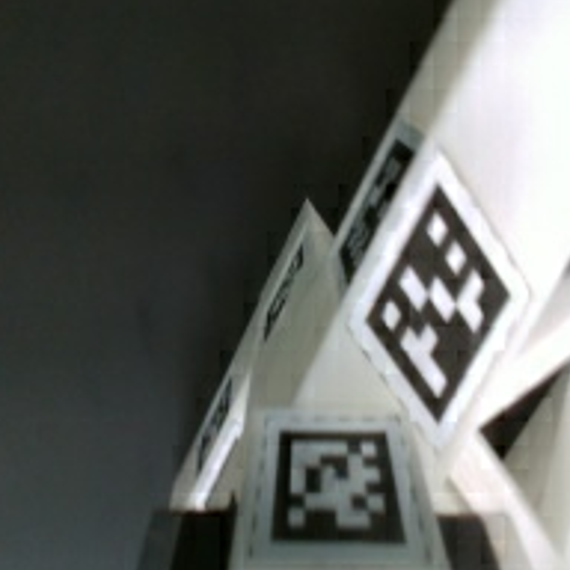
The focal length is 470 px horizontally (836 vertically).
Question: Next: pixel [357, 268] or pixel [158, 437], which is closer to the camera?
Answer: Pixel [357, 268]

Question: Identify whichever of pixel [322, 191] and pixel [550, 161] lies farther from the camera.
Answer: Pixel [322, 191]

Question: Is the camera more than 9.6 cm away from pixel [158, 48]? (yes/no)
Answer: Yes

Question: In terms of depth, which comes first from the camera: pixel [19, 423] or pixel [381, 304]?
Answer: Pixel [381, 304]

